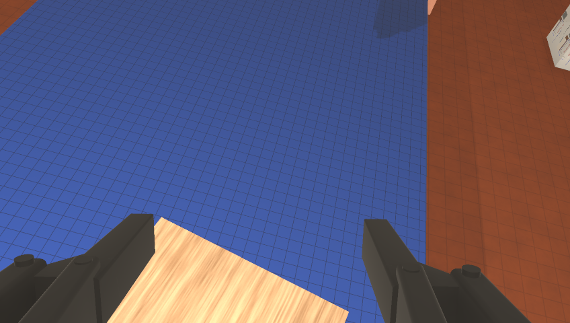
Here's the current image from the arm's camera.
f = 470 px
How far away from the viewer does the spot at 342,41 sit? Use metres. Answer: ~0.735 m
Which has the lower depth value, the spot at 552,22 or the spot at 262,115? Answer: the spot at 262,115
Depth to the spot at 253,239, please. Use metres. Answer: ~0.487 m
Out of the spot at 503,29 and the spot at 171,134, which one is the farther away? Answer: the spot at 503,29
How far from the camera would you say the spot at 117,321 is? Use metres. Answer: ~0.413 m
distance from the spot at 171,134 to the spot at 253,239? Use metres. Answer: ~0.167 m
